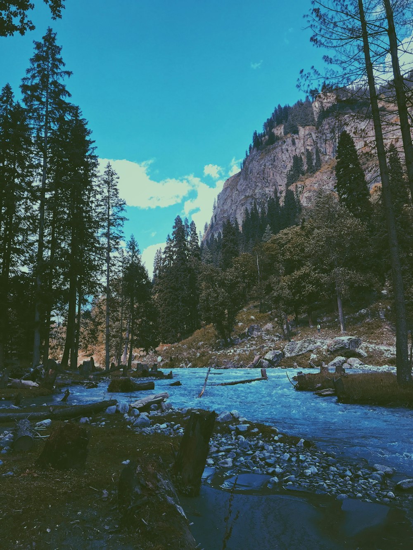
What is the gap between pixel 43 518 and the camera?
10.7 feet

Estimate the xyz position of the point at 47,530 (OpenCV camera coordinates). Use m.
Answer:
(-1.58, 2.54, 3.08)

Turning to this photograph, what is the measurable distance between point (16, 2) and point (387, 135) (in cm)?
3305

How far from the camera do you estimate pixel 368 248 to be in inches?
1626

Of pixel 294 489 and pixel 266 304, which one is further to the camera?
pixel 266 304

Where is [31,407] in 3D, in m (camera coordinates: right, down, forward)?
(-6.02, 4.54, 10.62)

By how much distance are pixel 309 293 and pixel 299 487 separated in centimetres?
4176

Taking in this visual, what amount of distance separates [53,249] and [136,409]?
56.8 ft

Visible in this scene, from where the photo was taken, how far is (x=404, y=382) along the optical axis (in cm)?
1256

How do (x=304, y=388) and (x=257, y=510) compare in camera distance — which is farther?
(x=304, y=388)

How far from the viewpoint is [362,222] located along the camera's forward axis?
1774 inches

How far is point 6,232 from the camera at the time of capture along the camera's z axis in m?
22.3

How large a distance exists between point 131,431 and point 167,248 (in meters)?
69.4

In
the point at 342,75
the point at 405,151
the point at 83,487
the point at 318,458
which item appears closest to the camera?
the point at 83,487

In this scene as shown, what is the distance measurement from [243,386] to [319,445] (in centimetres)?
1246

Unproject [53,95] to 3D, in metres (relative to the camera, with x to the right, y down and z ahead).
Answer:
(-11.36, -13.27, 22.91)

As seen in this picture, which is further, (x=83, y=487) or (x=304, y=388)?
(x=304, y=388)

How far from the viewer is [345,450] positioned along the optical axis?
6.74 m

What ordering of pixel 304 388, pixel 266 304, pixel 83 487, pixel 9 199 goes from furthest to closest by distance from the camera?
pixel 266 304 > pixel 9 199 > pixel 304 388 > pixel 83 487

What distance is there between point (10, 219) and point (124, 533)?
2416 centimetres

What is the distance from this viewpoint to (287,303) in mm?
46344

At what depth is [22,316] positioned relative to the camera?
22.9 metres

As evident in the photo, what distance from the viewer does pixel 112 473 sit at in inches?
187
